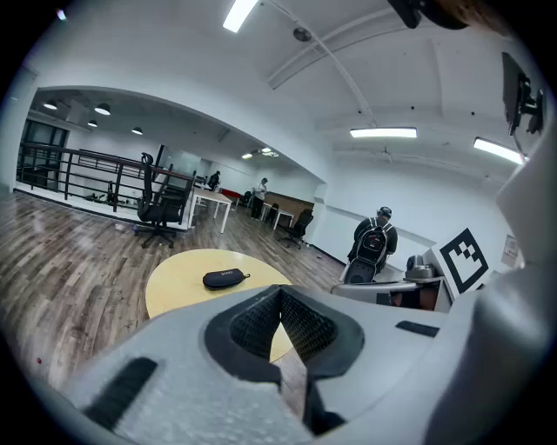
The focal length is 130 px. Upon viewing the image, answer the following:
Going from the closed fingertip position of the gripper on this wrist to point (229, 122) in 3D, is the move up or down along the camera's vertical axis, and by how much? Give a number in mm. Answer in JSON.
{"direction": "up", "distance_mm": 1807}

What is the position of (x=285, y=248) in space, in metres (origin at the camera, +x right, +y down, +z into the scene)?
(0.148, 0.689, 3.272)

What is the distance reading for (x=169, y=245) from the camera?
150.6 centimetres

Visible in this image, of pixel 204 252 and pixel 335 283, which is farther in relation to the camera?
pixel 335 283

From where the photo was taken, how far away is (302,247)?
381.6 cm

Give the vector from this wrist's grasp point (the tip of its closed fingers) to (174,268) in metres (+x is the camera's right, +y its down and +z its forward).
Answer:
(-0.413, 0.130, 0.305)

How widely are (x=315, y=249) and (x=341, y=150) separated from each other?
317.9 centimetres

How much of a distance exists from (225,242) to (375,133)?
11.203 feet

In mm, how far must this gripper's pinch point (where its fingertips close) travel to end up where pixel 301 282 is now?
2096

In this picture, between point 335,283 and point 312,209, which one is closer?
point 335,283

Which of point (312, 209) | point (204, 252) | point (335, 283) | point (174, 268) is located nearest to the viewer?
point (174, 268)

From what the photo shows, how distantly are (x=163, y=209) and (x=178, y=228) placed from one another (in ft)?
2.781

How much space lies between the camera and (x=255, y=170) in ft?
20.085

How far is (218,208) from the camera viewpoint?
5086mm

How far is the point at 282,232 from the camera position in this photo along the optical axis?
4.747 metres

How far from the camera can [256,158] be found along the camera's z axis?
5930 mm

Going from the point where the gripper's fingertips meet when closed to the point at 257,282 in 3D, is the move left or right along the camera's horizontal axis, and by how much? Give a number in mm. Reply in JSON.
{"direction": "left", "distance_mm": 106}

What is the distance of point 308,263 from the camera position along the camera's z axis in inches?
110.65

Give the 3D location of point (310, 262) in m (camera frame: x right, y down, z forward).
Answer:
(0.721, 0.956, 2.930)

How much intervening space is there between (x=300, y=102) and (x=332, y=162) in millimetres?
2148

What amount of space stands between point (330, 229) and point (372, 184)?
1.757 meters

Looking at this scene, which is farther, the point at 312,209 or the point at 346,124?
the point at 312,209

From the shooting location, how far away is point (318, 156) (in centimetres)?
346.9

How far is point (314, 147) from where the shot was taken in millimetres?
3294

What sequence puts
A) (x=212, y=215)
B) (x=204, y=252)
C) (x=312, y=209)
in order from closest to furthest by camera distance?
(x=204, y=252) < (x=212, y=215) < (x=312, y=209)

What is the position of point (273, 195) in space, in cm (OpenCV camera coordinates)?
(-25.9, -123.6, 617.7)

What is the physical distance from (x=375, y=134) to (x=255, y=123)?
2.253 metres
